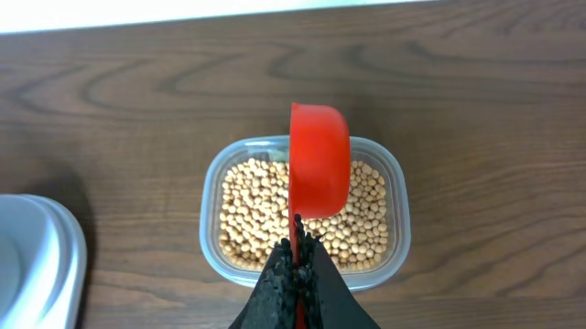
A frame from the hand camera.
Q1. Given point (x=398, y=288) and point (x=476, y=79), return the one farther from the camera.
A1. point (x=476, y=79)

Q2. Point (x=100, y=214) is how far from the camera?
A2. 31.3 cm

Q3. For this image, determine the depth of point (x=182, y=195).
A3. 31.4 cm

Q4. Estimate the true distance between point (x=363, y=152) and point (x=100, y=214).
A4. 27.8 cm

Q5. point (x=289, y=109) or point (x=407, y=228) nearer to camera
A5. point (x=407, y=228)

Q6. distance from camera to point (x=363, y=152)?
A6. 24.7 cm

